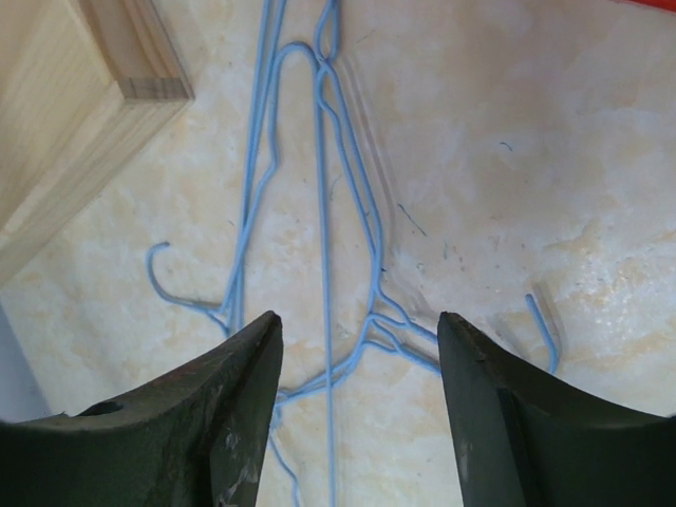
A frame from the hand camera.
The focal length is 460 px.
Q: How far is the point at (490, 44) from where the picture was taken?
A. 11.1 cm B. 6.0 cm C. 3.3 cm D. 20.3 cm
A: D
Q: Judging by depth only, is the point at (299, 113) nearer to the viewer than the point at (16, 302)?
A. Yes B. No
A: A
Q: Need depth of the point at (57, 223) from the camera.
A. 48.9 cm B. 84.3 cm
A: A
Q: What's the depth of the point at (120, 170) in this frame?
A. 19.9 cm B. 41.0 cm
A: B
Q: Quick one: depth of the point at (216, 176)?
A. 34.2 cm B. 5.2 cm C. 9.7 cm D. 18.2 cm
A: A
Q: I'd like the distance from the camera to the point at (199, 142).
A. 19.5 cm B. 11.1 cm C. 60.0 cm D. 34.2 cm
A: D
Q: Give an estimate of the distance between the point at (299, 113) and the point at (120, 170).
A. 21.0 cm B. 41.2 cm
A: A
